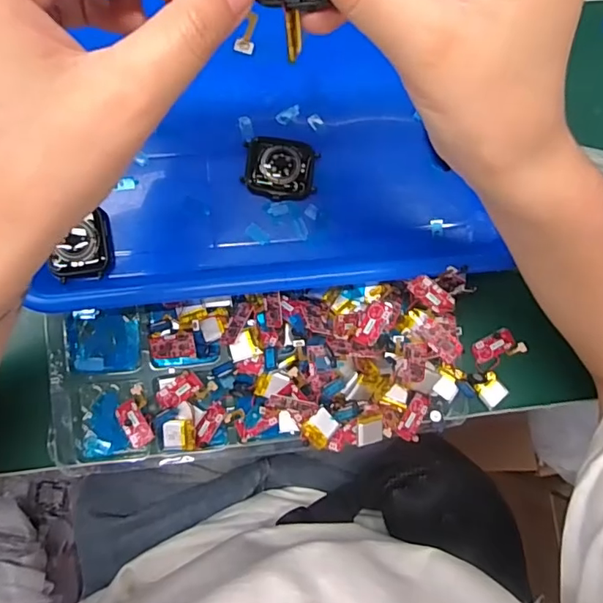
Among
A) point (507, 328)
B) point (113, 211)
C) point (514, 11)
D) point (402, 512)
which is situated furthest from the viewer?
point (402, 512)

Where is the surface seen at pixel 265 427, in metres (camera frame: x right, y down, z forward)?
(-0.023, 0.081, 0.329)

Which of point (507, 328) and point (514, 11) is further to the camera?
point (507, 328)

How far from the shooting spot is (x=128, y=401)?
0.323m

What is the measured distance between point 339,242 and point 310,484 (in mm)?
262

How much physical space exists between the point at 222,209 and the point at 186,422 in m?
0.137

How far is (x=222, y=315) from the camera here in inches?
12.70

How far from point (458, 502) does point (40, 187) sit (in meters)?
0.394

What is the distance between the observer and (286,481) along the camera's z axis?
0.477 metres

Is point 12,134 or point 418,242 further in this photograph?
point 418,242

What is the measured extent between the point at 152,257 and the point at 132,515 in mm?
249

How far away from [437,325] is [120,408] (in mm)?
207

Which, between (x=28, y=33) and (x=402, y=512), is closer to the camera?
(x=28, y=33)

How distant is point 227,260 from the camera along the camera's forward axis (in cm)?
32.6

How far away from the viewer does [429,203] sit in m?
0.340

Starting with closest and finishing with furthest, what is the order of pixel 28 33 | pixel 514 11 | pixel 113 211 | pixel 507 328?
pixel 28 33 < pixel 514 11 < pixel 113 211 < pixel 507 328

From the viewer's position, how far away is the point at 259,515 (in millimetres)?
444

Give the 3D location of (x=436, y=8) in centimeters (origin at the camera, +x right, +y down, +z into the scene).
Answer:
(4.0, -8.7, 15.1)

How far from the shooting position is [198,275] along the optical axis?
32.5 cm

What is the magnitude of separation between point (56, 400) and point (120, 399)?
37 mm

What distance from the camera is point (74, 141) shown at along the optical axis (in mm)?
139

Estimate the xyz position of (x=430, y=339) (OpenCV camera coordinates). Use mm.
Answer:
(81, 24, 319)

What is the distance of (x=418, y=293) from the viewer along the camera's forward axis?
12.33 inches
